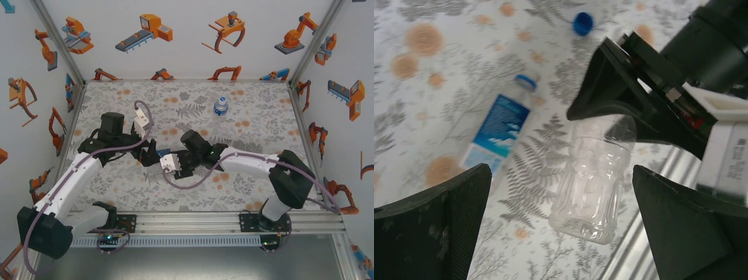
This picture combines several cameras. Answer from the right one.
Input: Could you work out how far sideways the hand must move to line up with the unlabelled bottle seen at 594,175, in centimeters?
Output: For the unlabelled bottle seen at 594,175: 3.0 centimeters to the right.
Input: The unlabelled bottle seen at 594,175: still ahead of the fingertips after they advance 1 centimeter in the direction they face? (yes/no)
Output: Yes.
